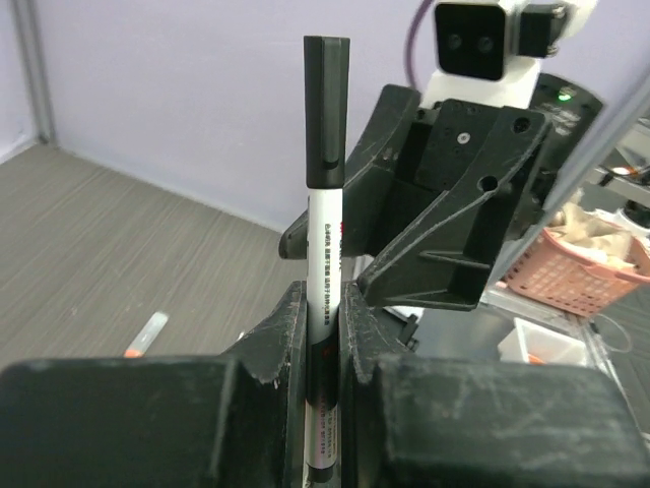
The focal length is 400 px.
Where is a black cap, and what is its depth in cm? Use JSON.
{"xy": [326, 53], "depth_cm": 10.1}
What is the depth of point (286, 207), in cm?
87.2
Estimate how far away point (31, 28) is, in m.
0.71
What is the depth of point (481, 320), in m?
0.83
